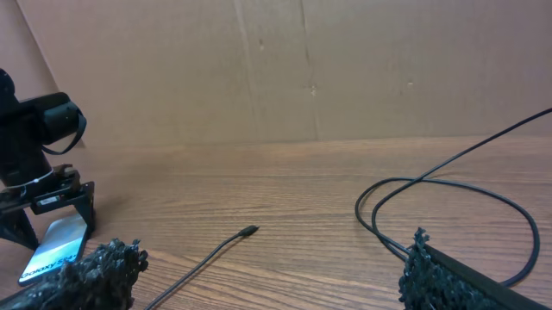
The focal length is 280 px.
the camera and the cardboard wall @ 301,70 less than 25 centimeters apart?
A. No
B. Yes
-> A
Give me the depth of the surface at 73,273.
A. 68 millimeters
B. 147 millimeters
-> A
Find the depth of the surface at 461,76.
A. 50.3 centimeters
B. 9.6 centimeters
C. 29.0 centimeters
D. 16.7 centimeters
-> A
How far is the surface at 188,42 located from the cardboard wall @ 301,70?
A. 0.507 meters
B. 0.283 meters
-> B
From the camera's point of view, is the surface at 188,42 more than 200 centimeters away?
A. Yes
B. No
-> B
